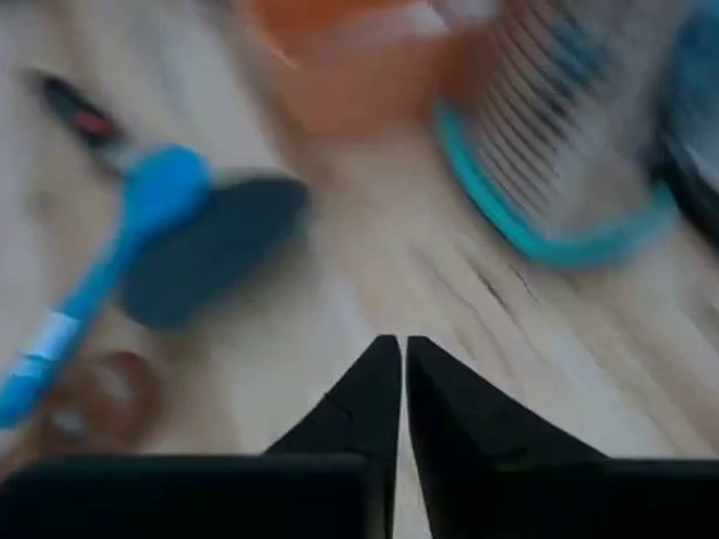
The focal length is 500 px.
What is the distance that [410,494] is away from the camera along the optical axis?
0.841ft

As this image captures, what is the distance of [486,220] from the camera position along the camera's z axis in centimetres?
33.6

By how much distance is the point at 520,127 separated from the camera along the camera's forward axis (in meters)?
0.276

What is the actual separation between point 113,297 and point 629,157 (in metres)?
0.307

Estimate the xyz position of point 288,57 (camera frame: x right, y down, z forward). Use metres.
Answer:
(-0.043, -0.128, 0.297)

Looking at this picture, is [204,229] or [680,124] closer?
[680,124]

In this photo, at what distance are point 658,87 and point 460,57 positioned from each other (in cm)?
15.5

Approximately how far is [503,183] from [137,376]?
0.236 meters

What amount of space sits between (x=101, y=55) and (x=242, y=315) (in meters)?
0.284

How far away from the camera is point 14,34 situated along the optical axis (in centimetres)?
43.4

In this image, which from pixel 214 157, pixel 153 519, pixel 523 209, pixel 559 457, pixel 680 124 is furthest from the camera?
pixel 214 157

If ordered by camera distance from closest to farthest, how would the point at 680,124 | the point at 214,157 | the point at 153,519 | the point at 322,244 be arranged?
the point at 153,519 < the point at 680,124 < the point at 322,244 < the point at 214,157

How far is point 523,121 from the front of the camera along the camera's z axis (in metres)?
0.272

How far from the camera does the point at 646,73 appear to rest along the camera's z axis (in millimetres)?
207

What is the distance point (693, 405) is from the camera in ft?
0.907

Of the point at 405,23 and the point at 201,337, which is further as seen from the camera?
the point at 405,23

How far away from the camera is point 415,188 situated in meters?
0.350

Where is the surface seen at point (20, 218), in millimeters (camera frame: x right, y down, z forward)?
(-235, -35, 340)

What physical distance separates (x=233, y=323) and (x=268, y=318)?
21 millimetres

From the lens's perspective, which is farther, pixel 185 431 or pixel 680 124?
pixel 185 431

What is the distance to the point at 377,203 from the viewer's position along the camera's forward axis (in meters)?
0.344

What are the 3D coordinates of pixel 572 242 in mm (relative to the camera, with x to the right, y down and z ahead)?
(128, -16, 300)

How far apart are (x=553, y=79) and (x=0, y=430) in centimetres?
34.7
